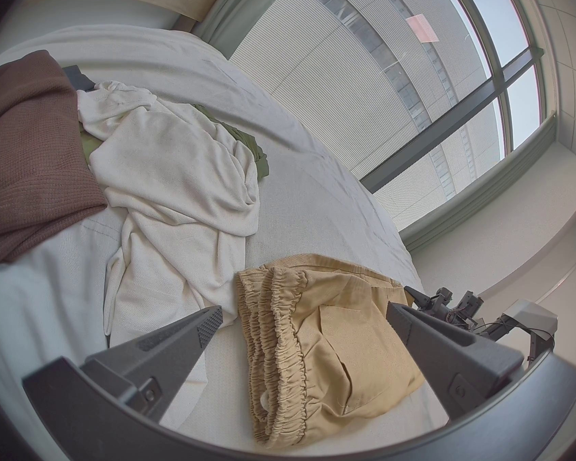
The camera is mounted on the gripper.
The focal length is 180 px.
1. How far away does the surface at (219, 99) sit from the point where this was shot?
33.6 cm
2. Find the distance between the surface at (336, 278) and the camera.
17.5 cm
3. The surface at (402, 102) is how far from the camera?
90.4 cm
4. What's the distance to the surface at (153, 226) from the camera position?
10.7 cm
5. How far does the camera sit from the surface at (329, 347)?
14.4 cm
